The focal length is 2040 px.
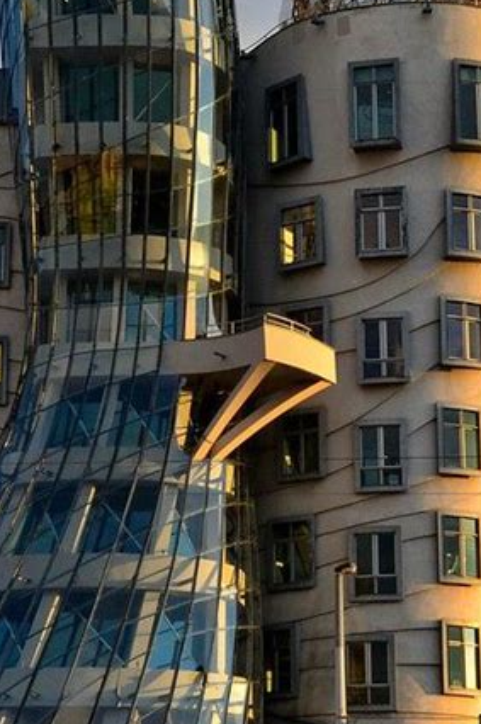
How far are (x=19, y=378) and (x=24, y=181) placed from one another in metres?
5.58

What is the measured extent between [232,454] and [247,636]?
5360mm

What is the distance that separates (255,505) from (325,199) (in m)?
9.08

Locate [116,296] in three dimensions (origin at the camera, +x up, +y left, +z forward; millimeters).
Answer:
(1788, 3391, 55740)

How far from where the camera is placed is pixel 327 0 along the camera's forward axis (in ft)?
203

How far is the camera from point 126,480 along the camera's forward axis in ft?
170

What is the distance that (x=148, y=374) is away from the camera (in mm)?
54133

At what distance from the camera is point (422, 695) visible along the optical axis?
54.4m

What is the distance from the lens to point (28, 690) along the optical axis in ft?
156

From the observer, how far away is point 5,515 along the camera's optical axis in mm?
51800

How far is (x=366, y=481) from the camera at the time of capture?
56.3 metres

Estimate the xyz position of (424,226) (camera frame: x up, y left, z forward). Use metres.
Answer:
(3.82, -5.19, 57.88)

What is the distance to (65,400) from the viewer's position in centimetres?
5394

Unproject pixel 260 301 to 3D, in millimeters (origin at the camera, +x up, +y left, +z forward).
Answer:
(1755, -593, 59445)

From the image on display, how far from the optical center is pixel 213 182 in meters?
57.2

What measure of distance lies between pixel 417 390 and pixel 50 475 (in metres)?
10.9

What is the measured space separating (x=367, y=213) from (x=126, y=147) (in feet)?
24.0

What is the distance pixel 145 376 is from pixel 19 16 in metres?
11.3
